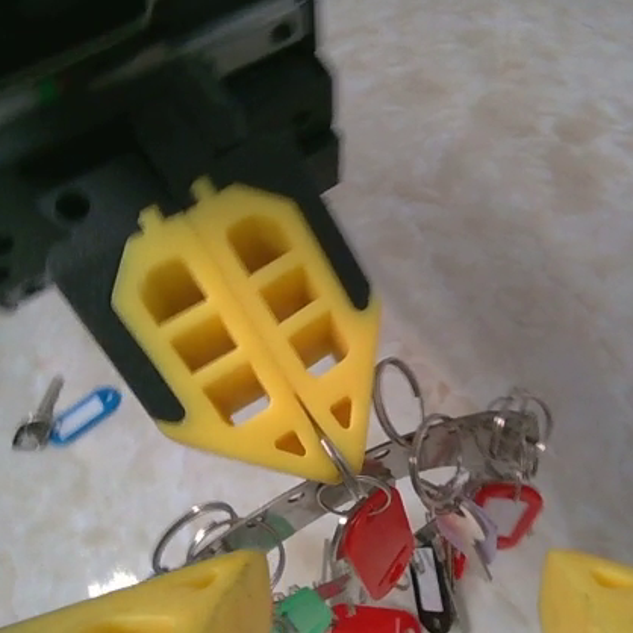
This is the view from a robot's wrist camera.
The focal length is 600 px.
Q1. With left and right reversed by mistake, which of the red-tagged key at (512, 506) or the red tag at (377, 545) would be picked as 'the one on the right'?
A1. the red tag

Q2. If you're looking at the red tag at (377, 545) in the image and want to look at the blue-tagged key at (102, 402) next, which way do you shift your gaze, right or left?
A2. left

Q3. To crop away whatever lies beyond the red-tagged key at (512, 506), on the side opposite the blue-tagged key at (102, 402), which edge of the image would you trim, left or right?
A3. right

Q4. If the gripper ignored the item closer to the image's top edge, which of the red-tagged key at (512, 506) or the green tag at (303, 617) would it pick?
A4. the green tag

Q5. If y counts upward from the bottom of the image, does max(y of the blue-tagged key at (102, 402), y of the red-tagged key at (512, 506)) equal the y of the blue-tagged key at (102, 402)?
A5. yes

